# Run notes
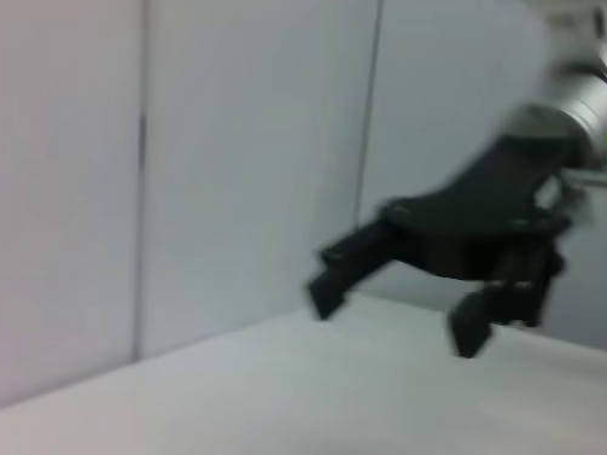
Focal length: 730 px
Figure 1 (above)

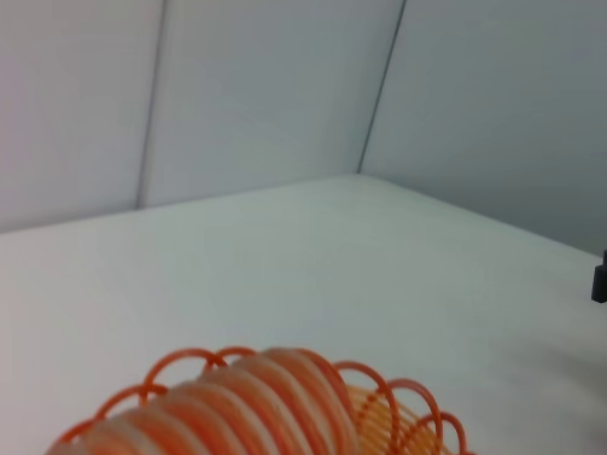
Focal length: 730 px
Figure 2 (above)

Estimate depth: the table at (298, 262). Approximately 56.3 cm
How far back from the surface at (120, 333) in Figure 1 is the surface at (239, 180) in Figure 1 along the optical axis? Approximately 10.9 cm
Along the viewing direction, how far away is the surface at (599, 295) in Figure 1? Approximately 91.3 cm
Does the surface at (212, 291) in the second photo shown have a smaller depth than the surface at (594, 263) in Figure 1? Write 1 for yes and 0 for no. 1
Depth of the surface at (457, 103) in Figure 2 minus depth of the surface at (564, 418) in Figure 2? Approximately 48.1 cm
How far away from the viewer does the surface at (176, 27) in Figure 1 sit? Approximately 61.8 cm
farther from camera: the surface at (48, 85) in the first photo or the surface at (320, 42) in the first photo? The surface at (320, 42) in the first photo
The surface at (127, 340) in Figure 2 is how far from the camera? Approximately 39.3 cm
